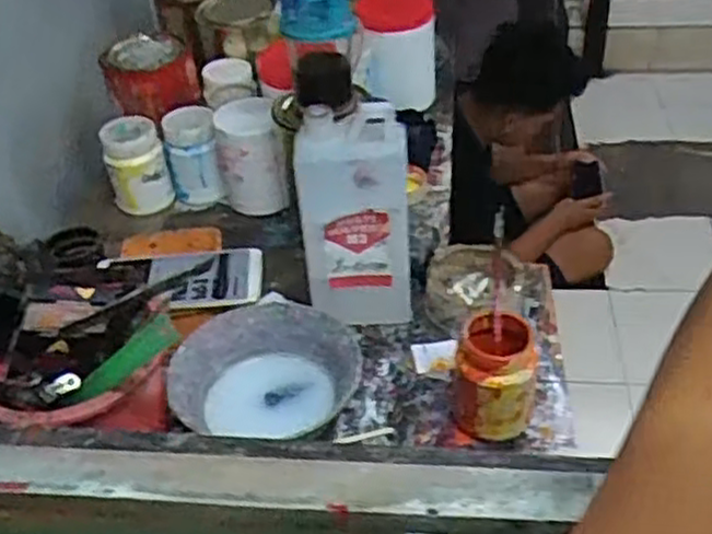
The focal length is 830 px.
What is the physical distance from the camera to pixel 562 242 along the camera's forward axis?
1.974 meters

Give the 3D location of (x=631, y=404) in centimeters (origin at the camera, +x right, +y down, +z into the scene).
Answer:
(58.5, 29.1, 174.9)

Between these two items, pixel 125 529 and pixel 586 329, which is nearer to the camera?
pixel 125 529

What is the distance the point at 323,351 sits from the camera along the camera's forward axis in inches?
28.95

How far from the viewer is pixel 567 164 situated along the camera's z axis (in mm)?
2103

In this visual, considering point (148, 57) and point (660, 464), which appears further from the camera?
point (148, 57)

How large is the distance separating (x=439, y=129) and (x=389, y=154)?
0.381 metres

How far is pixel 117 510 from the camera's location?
1.451 feet

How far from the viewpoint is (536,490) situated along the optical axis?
1.397 feet

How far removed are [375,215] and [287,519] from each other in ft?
1.138

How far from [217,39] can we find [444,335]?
1.776 ft

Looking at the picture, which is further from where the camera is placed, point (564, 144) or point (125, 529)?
point (564, 144)

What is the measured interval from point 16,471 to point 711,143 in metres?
2.416

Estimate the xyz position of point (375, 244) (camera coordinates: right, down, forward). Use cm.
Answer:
(1.8, -2.0, 75.1)

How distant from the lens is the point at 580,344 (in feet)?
6.282

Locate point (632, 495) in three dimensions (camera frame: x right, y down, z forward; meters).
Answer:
(0.098, 0.081, 0.293)

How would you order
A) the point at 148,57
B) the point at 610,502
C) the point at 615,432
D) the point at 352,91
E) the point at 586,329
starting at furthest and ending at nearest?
the point at 586,329 → the point at 615,432 → the point at 148,57 → the point at 352,91 → the point at 610,502

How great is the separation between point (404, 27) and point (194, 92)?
10.61 inches

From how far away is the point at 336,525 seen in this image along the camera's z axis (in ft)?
1.413

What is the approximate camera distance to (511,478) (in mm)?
432

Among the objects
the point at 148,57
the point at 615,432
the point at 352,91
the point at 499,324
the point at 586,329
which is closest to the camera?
the point at 499,324

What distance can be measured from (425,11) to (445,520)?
749 mm

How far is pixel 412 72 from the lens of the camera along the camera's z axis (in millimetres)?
1082
